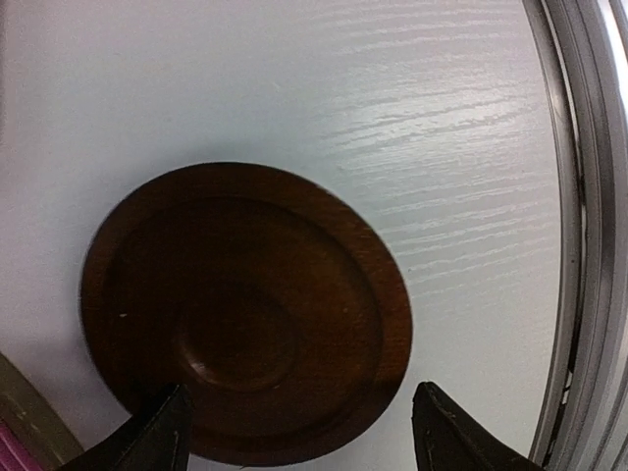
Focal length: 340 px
The horizontal and vertical correction to target the round brown saucer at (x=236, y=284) is 2.0 cm to the left and 3.2 cm up.
Only counting the approach direction, the round brown saucer is forward of the fingertip plane by 1.9 cm.
